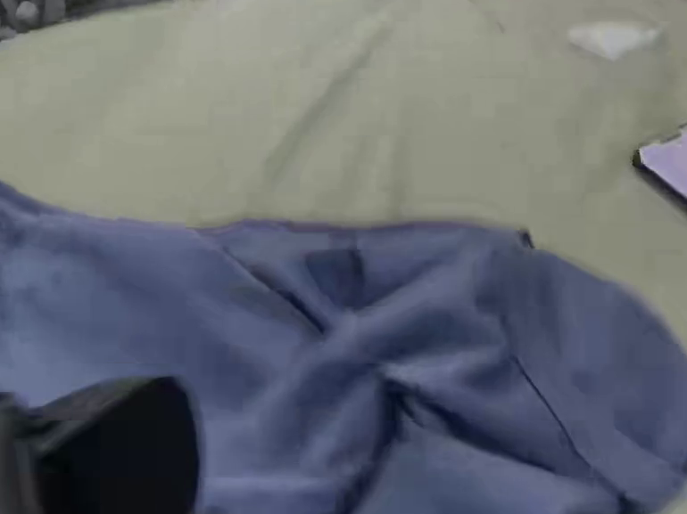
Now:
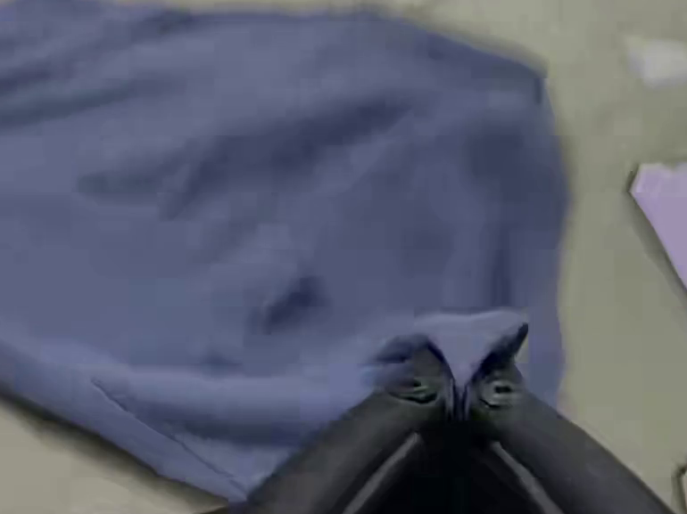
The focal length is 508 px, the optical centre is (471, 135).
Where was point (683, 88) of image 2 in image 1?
[644, 57]
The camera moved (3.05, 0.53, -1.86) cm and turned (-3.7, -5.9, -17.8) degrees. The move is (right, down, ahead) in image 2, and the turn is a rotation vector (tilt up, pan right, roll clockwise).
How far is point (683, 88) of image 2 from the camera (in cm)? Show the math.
In image 1: (644, 57)
Lens distortion: too large to triangulate
Estimated depth ≈ 51.8 cm
